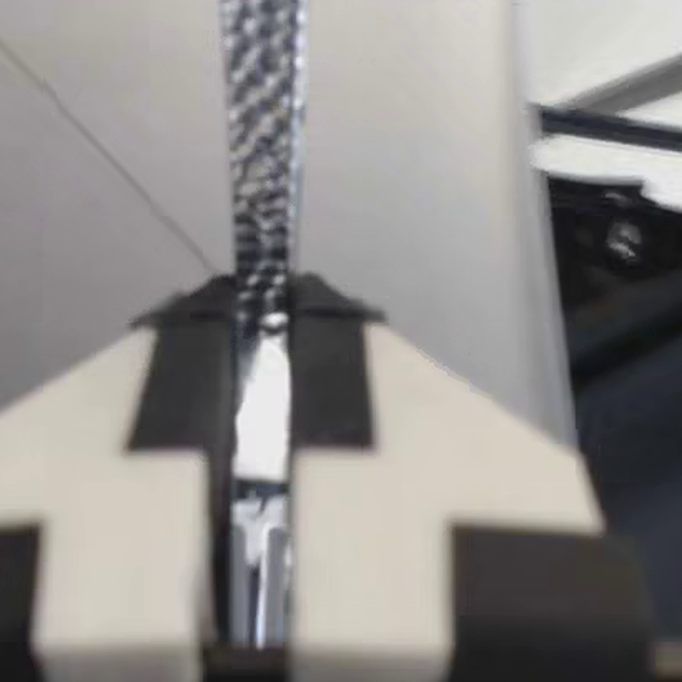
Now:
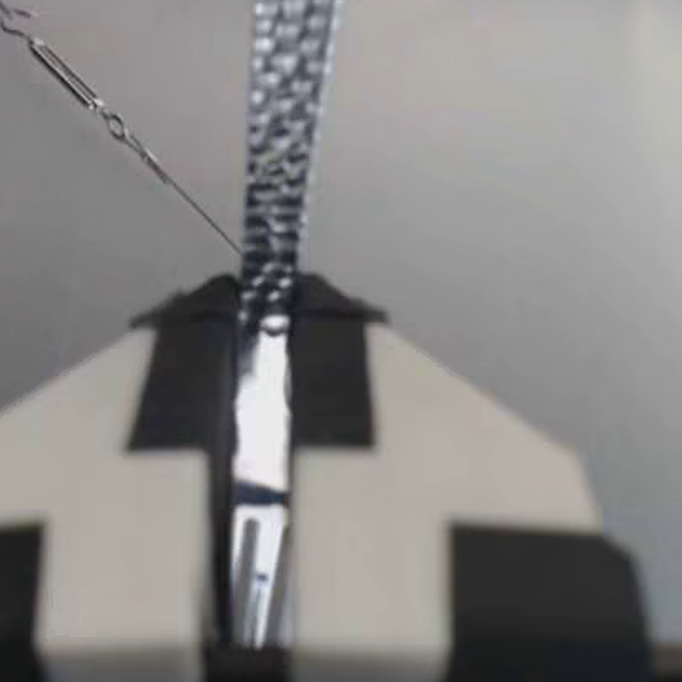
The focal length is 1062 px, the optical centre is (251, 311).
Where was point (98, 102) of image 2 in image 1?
out of view
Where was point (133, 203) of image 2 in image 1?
out of view
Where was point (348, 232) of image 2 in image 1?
[167, 95]
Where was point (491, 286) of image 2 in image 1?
[300, 150]
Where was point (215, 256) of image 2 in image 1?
[37, 115]
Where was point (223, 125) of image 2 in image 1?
out of view
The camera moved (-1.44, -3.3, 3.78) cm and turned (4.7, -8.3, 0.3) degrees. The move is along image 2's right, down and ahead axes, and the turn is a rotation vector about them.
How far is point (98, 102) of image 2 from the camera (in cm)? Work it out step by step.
Same point in image 1: out of view, so can't triangulate
Depth ≈ 67.0 cm
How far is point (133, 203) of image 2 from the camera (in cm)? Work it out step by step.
Same point in image 1: out of view, so can't triangulate
Depth ≈ 63.7 cm
